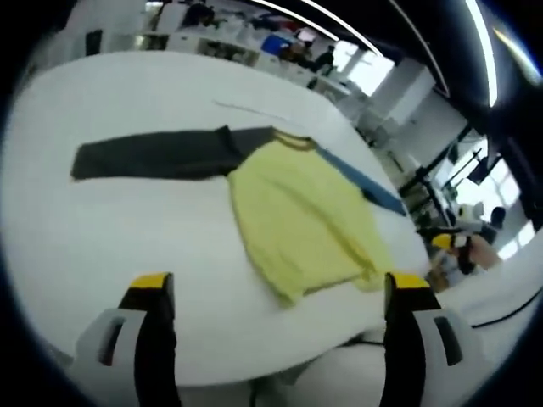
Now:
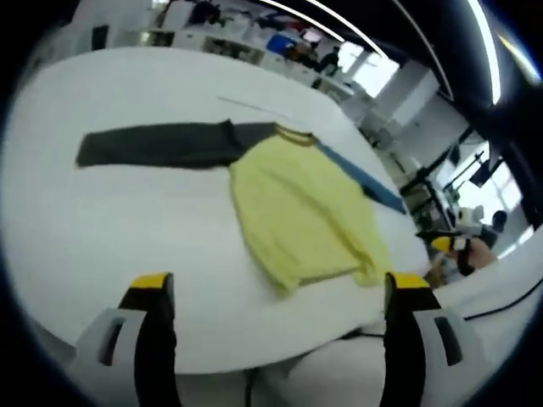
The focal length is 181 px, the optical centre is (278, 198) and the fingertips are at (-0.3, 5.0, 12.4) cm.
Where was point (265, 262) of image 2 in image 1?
[269, 275]
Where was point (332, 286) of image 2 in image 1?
[334, 292]
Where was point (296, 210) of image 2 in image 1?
[297, 217]
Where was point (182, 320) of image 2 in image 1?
[183, 324]
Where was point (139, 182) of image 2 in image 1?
[137, 195]
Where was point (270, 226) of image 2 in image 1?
[272, 236]
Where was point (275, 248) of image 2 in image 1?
[279, 260]
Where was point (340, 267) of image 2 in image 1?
[343, 275]
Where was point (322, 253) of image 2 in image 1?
[324, 260]
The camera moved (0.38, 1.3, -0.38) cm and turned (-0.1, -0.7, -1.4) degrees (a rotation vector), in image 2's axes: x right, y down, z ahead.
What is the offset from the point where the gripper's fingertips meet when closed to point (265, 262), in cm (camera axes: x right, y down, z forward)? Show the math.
Same point in image 1: (269, 275)
Lens distortion: too large to triangulate
Depth ≈ 21.7 cm
Right of the camera ≈ -1.7 cm
Down from the camera ≈ 8.0 cm
Offset = (right, down, depth) − fingertips = (-1.7, 8.0, 21.7) − (-0.3, 5.0, 12.4) = (-1.4, 3.0, 9.3) cm
Between the fingers? no
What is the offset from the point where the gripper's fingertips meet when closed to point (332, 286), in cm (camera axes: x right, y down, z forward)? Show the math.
Same point in image 1: (334, 292)
Lens distortion: too large to triangulate
Depth ≈ 25.1 cm
Right of the camera ≈ 8.4 cm
Down from the camera ≈ 13.7 cm
Offset = (right, down, depth) − fingertips = (8.4, 13.7, 25.1) − (-0.3, 5.0, 12.4) = (8.7, 8.7, 12.7) cm
Between the fingers? no
